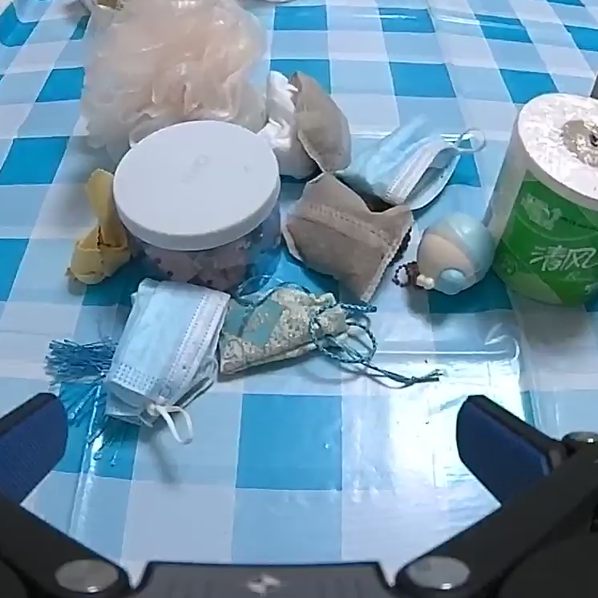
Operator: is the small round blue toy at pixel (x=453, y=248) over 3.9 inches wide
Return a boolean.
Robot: false
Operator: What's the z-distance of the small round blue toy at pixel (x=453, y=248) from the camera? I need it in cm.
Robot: About 34.2 centimetres.
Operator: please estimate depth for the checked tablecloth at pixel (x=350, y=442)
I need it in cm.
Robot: Looks like 31.2 centimetres.
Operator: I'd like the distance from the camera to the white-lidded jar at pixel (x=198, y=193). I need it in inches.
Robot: Approximately 13.2 inches.
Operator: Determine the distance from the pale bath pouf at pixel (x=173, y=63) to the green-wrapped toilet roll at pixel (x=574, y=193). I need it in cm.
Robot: Best guess: 26.1 centimetres.
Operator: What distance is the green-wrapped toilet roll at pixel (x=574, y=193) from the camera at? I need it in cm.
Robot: Depth: 28.9 centimetres.
